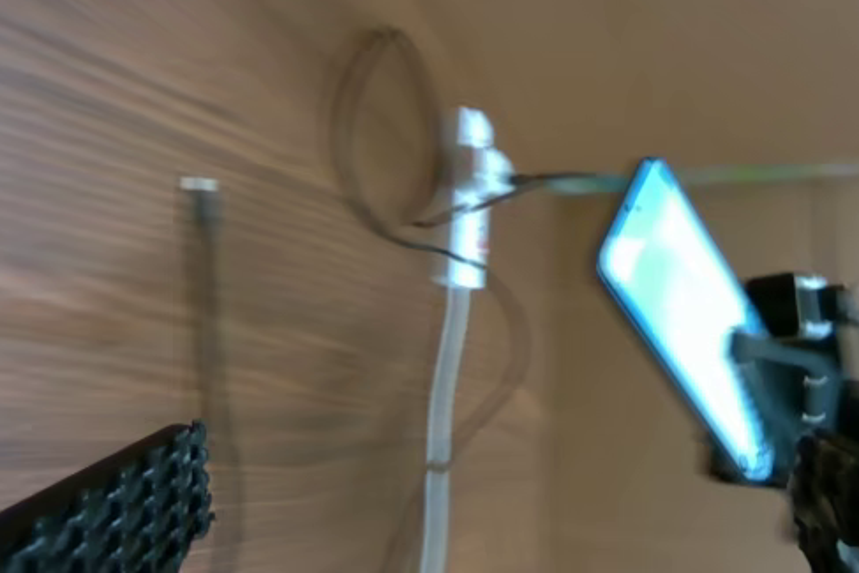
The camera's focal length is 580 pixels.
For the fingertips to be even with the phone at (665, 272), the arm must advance 14.4 centimeters.
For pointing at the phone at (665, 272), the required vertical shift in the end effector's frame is down.
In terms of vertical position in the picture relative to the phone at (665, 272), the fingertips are further down.
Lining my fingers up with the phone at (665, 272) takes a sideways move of 7.7 centimeters to the right.
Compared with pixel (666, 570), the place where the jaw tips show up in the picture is higher.
